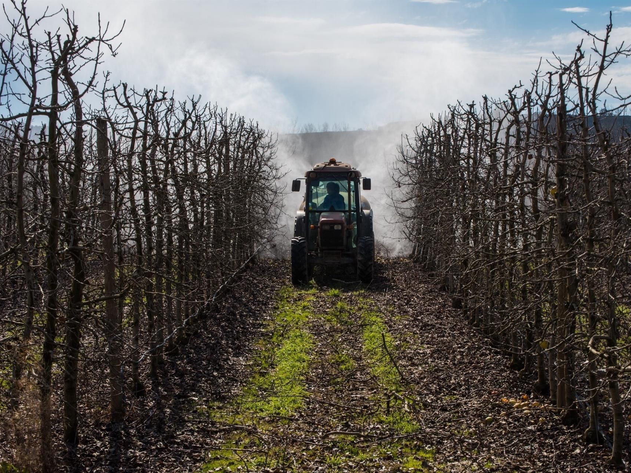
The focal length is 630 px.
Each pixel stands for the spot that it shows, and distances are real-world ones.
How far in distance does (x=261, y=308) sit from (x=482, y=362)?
21.1 feet

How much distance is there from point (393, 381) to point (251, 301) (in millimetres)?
7052

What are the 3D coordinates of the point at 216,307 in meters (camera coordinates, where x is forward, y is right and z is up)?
(14.81, -2.30, -1.66)

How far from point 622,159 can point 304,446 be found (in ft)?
14.9

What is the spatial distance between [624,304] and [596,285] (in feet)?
2.63

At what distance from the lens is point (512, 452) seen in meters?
6.88

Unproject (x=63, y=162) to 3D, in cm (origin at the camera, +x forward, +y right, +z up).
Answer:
(534, -210, 62)

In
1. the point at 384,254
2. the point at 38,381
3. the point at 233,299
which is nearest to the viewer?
the point at 38,381

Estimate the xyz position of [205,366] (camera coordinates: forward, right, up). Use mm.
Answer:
(10659, -1837, -2176)

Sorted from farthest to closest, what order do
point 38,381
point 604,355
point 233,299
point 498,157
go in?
point 233,299 → point 498,157 → point 38,381 → point 604,355

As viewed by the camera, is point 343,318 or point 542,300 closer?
point 542,300

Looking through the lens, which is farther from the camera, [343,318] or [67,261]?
[343,318]

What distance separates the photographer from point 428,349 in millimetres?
11132

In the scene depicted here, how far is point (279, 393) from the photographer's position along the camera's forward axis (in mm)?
9130

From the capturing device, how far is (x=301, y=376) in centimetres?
984

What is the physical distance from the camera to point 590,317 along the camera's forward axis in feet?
20.7

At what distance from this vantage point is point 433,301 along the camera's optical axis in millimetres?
15309

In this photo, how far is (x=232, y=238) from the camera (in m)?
16.1

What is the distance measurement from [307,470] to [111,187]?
3.93 meters

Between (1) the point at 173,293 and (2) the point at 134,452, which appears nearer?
(2) the point at 134,452

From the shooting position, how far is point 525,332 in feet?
29.8

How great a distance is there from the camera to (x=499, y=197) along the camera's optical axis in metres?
9.33

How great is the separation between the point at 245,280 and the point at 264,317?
4.19 m
